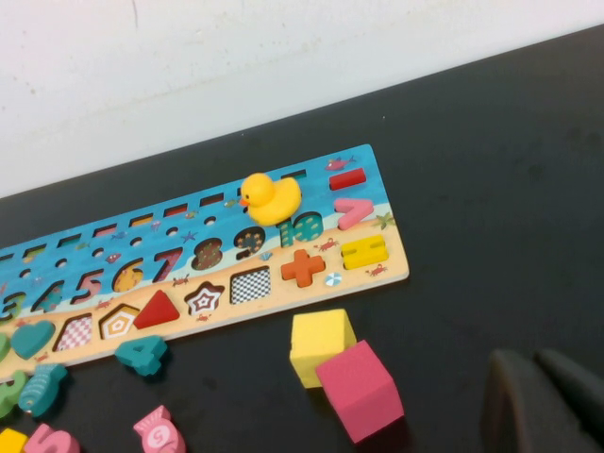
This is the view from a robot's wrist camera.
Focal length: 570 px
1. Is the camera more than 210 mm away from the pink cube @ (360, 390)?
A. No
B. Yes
B
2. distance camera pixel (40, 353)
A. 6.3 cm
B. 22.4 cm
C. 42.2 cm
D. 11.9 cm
C
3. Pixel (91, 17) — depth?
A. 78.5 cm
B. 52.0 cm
B
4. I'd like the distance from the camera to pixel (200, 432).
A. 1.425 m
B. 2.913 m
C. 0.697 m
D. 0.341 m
D
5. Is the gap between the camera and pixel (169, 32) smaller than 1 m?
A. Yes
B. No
A
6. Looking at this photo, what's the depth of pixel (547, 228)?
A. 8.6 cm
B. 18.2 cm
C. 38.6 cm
C
